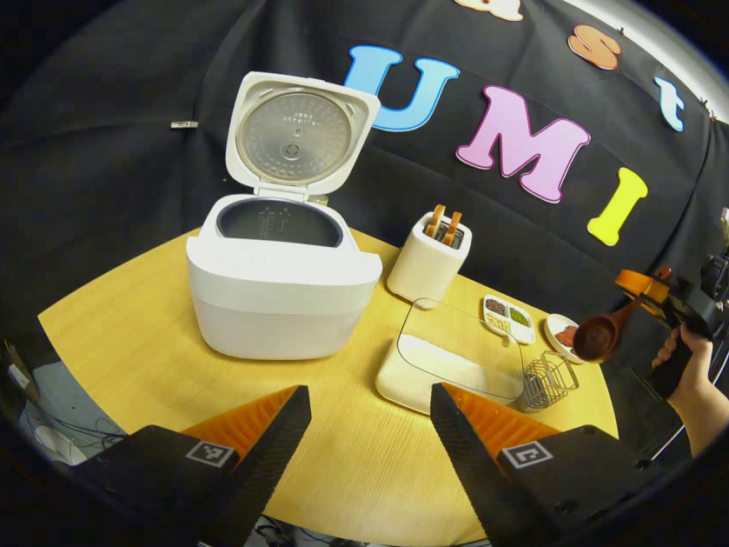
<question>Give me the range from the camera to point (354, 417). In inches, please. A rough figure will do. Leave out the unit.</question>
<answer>13</answer>
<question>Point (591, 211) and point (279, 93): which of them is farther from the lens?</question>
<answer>point (591, 211)</answer>
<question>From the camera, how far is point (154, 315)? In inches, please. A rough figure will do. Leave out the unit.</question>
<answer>14</answer>
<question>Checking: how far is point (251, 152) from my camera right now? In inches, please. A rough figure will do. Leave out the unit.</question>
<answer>16</answer>
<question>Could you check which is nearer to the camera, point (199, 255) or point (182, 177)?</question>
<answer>point (199, 255)</answer>
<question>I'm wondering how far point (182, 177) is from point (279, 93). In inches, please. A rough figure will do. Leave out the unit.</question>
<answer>27</answer>
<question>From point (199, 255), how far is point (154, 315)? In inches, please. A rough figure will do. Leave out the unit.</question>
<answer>9</answer>
